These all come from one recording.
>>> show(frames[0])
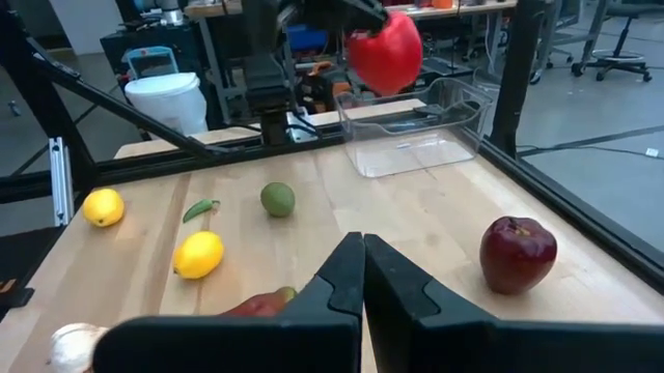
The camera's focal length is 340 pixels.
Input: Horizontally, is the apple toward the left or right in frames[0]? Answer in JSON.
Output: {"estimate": "right"}
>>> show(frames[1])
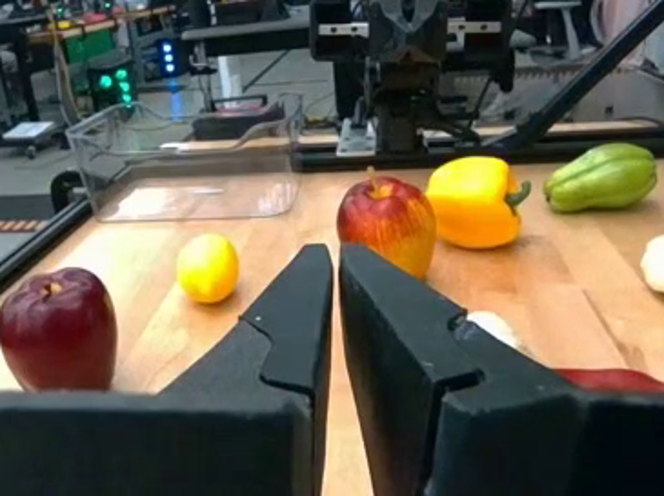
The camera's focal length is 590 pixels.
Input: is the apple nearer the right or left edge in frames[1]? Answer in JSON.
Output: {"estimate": "left"}
